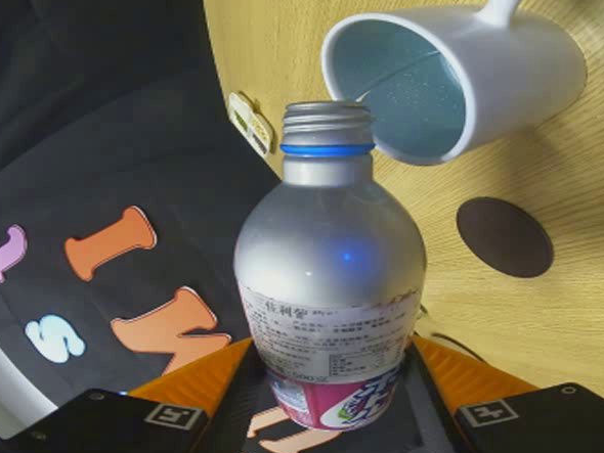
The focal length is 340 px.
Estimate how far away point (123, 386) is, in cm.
63.0
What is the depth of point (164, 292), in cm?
68.8
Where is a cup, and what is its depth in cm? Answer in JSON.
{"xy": [461, 73], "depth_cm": 7.2}
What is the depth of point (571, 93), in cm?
9.2
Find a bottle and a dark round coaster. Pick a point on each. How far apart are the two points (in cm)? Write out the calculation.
Bottle: at (329, 244), depth ≈ 8.9 cm
Dark round coaster: at (502, 234), depth ≈ 20.7 cm
Gap in the image plane ≈ 12.2 cm
Depth gap = 20.7 - 8.9 = 11.8 cm
Total distance = sqrt(gap in the image plane^2 + depth gap^2) = sqrt(12.2^2 + 11.8^2) = 17.0 cm
